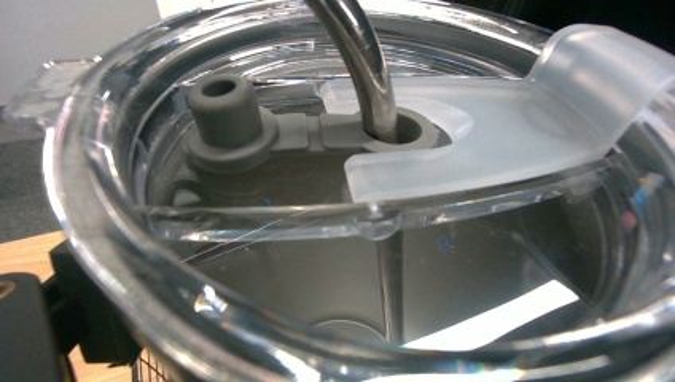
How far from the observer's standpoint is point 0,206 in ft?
3.546

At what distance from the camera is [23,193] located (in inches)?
44.24

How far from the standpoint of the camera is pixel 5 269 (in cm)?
29.2

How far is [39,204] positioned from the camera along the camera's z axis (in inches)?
43.29

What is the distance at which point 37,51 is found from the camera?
1261 mm

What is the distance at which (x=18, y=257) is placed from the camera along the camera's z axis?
0.301 m

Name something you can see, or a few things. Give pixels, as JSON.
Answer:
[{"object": "clear lid", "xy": [120, 239]}]

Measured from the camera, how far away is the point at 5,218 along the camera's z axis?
1052 mm

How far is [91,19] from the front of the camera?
4.097 ft

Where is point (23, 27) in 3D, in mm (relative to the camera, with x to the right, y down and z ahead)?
(-1098, -571, 1202)

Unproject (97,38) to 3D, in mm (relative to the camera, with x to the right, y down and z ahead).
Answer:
(-907, -577, 1296)
